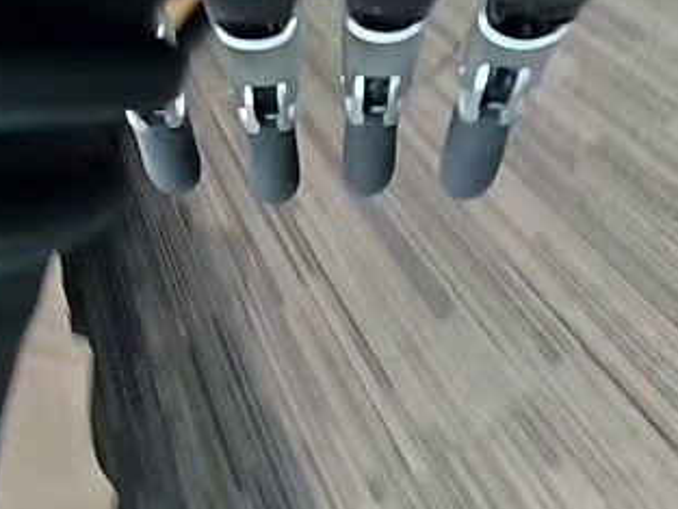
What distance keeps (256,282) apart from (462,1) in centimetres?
46.3

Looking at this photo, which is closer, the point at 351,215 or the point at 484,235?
the point at 484,235

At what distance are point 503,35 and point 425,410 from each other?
66.1cm

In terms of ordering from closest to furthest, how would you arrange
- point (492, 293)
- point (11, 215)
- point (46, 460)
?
point (11, 215) < point (46, 460) < point (492, 293)

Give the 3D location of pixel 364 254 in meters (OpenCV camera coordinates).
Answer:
(0.033, 0.001, 0.885)

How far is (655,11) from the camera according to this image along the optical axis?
77.4cm

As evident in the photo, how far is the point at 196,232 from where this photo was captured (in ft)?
3.649

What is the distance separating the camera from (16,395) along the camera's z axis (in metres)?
0.646

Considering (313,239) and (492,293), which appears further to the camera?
(313,239)

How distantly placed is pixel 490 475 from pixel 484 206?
298 mm

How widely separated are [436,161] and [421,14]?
0.737 meters

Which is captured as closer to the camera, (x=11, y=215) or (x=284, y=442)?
(x=11, y=215)

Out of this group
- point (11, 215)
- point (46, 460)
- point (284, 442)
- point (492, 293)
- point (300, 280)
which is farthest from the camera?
point (300, 280)

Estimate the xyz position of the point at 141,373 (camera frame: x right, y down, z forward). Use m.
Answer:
(-0.319, 0.194, 1.073)

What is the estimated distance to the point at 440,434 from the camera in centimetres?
73.6

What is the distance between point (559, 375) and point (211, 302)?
0.537 meters

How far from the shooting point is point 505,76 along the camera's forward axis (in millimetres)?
144

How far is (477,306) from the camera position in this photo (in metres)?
0.766

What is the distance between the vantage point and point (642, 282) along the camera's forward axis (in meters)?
0.679

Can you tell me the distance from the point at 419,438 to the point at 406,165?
1.138ft

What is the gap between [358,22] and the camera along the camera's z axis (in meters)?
0.147

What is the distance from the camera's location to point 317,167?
39.07 inches

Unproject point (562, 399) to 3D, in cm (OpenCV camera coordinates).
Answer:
(21.3, 14.1, 67.8)
